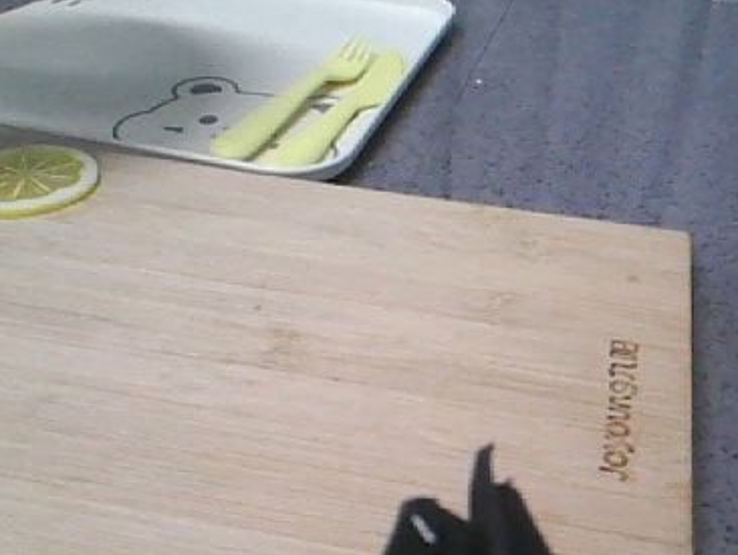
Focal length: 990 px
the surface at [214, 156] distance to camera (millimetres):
480
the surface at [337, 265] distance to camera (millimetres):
392
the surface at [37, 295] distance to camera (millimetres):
376
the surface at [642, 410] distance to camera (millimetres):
323
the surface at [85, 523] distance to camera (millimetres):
286
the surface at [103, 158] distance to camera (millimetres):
463
